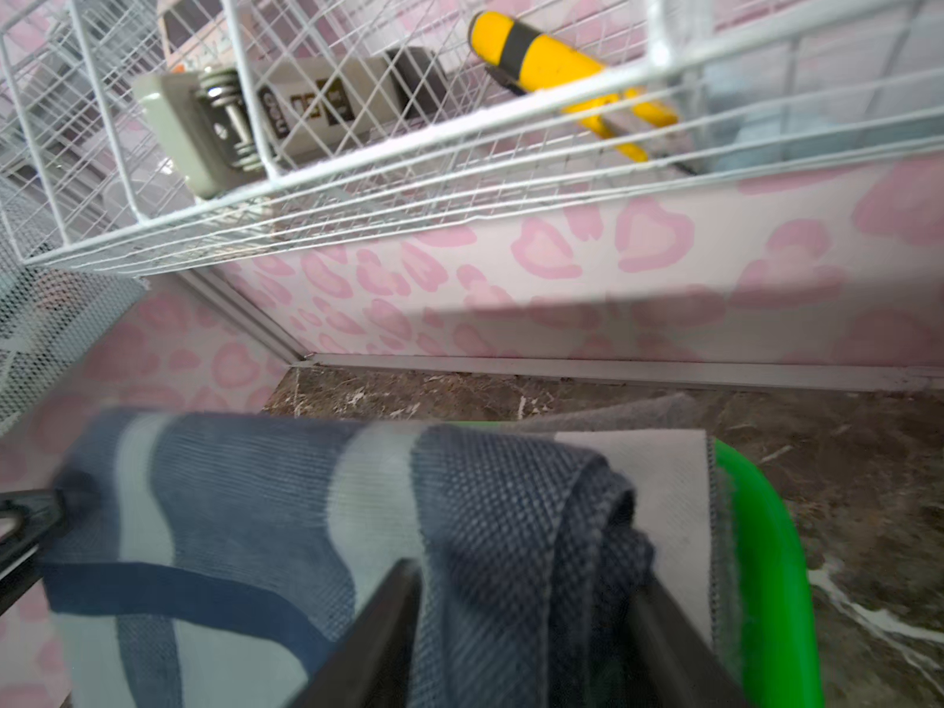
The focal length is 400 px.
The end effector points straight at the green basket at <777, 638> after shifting 10.9 centimeters right and 8.3 centimeters down.
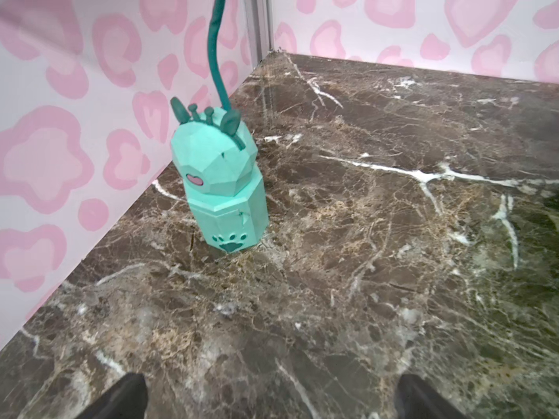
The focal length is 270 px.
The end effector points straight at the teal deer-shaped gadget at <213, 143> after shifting 3.5 centimeters left and 6.1 centimeters up.
